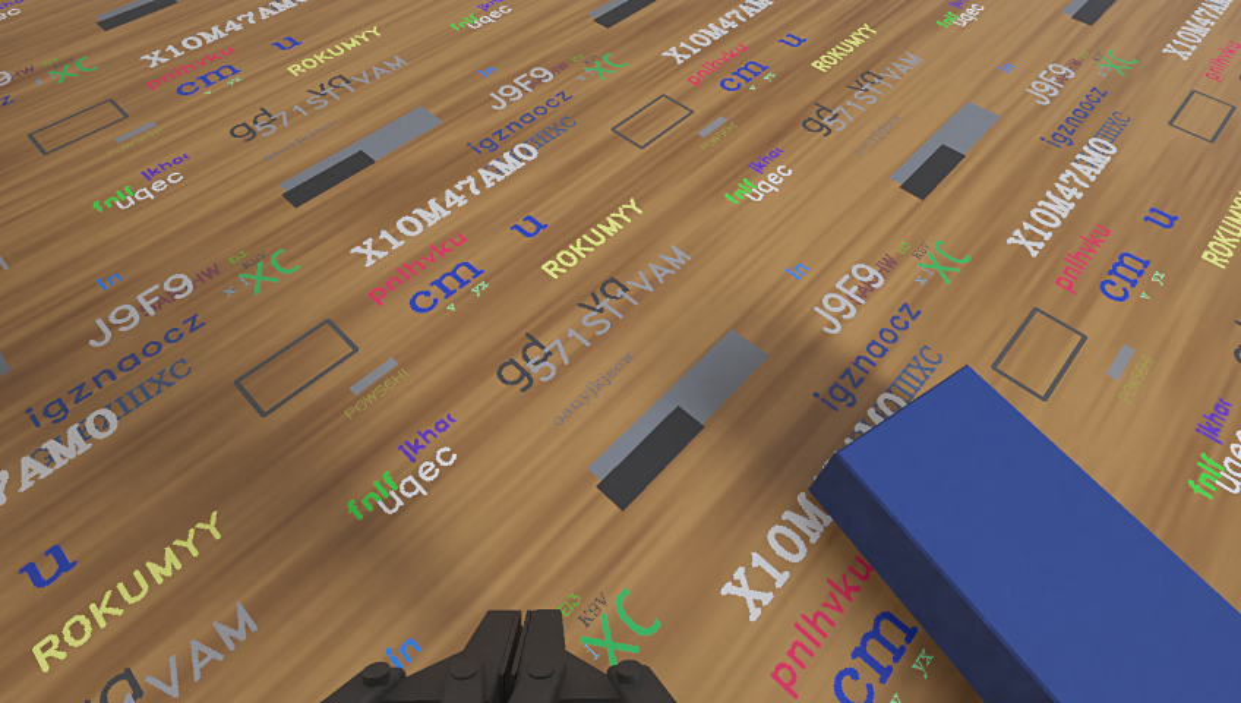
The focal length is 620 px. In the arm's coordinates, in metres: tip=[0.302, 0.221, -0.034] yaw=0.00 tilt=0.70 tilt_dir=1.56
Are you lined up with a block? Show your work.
Block: pixel (1026, 560)
Spot straight below the gripper: (535, 670)
Gap right in the picture: about 0.111 m
Gap up in the picture: about 0.018 m
Picture right, in the arm's axes = (cos(yaw), sin(yaw)) = (cos(0.00), sin(0.00)) = (1.000, 0.000)
Picture up, in the arm's axes = (-sin(yaw), cos(yaw)) = (0.000, 1.000)
Move = gap right * picture right + gap up * picture up = 0.111 * (1.000, 0.000) + 0.018 * (0.000, 1.000) = (0.111, 0.018) m
New position = tip + move = (0.302, 0.221) + (0.111, 0.018) = (0.413, 0.239) m
Length of the move = sqrt(0.111^2 + 0.018^2) = 0.112 m
Lined up (within 0.02 m)? 0.112 >= 0.02, so no
